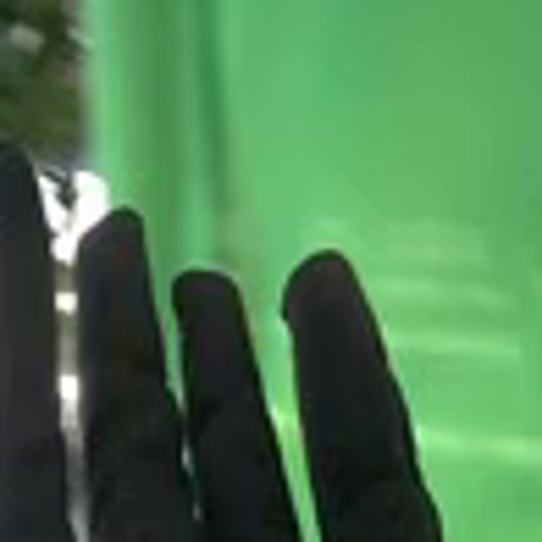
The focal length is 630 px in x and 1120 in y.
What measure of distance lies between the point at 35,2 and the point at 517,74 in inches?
88.01

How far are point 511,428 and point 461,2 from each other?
425 mm

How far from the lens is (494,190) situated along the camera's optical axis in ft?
3.528

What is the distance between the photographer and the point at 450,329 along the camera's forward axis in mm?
1122

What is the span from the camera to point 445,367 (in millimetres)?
1131

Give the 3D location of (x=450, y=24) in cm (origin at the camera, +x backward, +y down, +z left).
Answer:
(-107.1, -23.1, -30.1)

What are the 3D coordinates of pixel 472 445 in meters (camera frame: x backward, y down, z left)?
(-1.131, 0.179, -0.366)

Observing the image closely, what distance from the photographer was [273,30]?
3.821ft

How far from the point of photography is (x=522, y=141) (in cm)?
105.3

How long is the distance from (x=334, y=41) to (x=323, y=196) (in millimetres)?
157

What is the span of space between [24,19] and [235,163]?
186.5cm

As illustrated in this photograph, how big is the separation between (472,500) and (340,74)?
500 mm

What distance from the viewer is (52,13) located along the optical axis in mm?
2737

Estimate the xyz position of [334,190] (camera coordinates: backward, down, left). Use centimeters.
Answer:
(-116.1, -8.1, -11.6)

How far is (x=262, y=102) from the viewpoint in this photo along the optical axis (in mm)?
1181

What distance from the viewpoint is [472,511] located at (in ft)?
3.750

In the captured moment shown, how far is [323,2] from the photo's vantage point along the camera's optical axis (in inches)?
44.63

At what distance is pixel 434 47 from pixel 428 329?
27.8 centimetres
